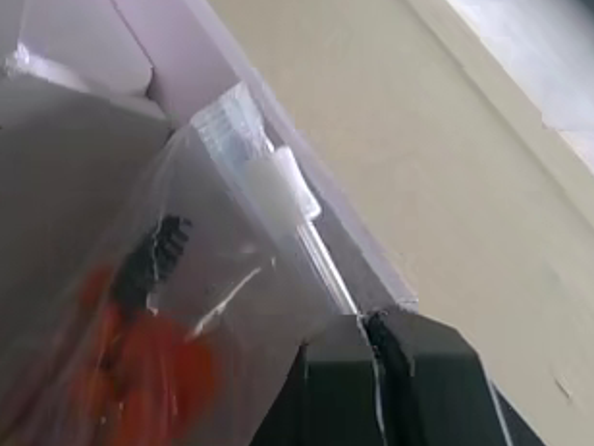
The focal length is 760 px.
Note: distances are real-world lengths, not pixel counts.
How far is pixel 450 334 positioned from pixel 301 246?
3.4cm

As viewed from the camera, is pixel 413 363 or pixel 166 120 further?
pixel 166 120

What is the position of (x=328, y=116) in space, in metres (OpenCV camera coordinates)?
(0.016, -0.052, 0.382)

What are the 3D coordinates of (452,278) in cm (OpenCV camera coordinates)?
(7.4, 2.7, 35.9)

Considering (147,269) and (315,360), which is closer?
(315,360)

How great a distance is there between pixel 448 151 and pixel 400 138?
3.7cm

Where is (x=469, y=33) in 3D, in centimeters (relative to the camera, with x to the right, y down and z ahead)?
(12.0, -13.1, 53.7)

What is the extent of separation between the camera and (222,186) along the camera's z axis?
12.2 cm

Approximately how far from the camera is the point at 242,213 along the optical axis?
0.120 metres

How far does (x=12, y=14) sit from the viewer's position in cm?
10.8

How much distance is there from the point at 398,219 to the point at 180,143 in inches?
9.68

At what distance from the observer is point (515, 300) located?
378 millimetres

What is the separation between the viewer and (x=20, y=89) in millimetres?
120

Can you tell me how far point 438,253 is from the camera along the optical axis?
36.5 cm

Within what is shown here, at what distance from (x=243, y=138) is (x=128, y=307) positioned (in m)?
0.037

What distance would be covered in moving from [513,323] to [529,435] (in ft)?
1.011

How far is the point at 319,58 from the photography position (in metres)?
0.412

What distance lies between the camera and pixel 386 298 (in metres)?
0.110

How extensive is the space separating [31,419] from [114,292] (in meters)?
0.032

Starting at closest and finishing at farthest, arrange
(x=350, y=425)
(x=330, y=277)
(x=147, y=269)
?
(x=350, y=425)
(x=330, y=277)
(x=147, y=269)

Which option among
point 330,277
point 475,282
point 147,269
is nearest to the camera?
point 330,277

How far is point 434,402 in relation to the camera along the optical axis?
0.070 meters

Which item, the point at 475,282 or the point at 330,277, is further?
the point at 475,282
